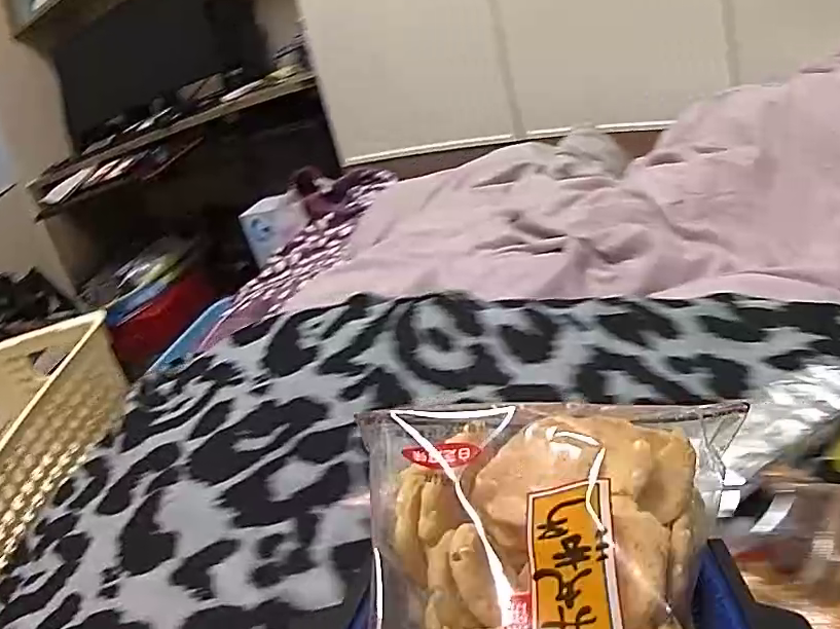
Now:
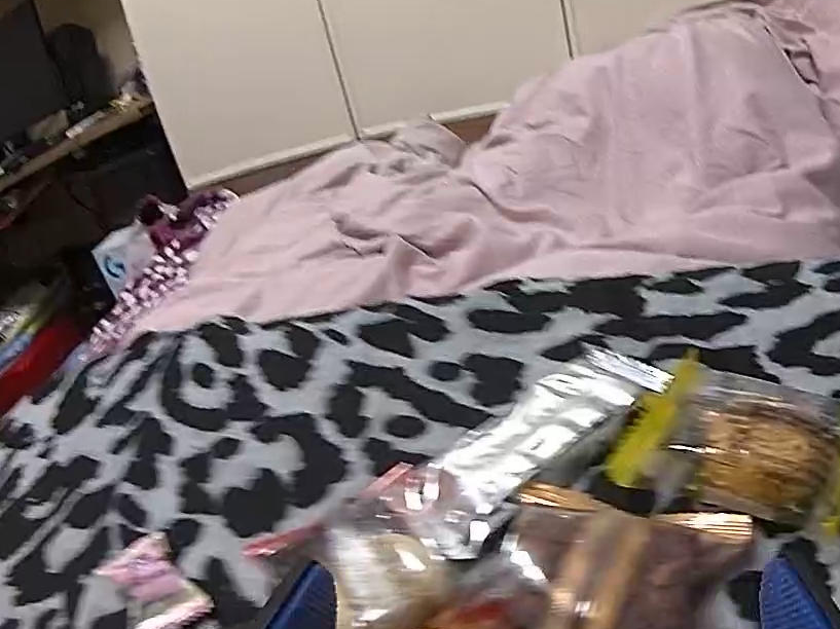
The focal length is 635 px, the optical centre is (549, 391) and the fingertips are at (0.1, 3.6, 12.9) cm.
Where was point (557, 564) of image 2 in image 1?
[818, 520]
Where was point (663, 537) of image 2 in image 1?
out of view
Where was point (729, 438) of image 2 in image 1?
out of view
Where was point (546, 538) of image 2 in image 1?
[811, 499]
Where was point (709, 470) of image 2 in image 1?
out of view
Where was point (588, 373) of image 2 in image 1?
[811, 381]
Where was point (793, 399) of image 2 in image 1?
out of view
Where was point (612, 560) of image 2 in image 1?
out of view
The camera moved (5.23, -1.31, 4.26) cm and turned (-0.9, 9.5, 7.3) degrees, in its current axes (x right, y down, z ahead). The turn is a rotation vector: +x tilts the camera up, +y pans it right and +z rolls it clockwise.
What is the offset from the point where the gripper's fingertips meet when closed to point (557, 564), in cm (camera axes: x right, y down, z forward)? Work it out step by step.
Match in image 1: (818, 520)
Lens distortion: too large to triangulate
Depth by eye: about 14.1 cm
Right of the camera = (x - centre x) * depth / focal length = (557 - 549) * 14.1 / 635 = 0.2 cm
Down from the camera = (y - centre y) * depth / focal length = (564 - 391) * 14.1 / 635 = 3.8 cm
Offset = (right, down, depth) - fingertips = (0.2, 3.8, 14.1) - (0.1, 3.6, 12.9) = (0.1, 0.2, 1.2) cm
Between the fingers? maybe
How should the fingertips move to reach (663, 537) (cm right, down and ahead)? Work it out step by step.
Match in image 1: out of view, so can't triangulate
Depth by eye: about 14.5 cm
Right of the camera = (x - centre x) * depth / focal length = (663 - 549) * 14.5 / 635 = 2.6 cm
Down from the camera = (y - centre y) * depth / focal length = (537 - 391) * 14.5 / 635 = 3.3 cm
Offset = (right, down, depth) - fingertips = (2.6, 3.3, 14.5) - (0.1, 3.6, 12.9) = (2.5, -0.3, 1.6) cm
Between the fingers? no
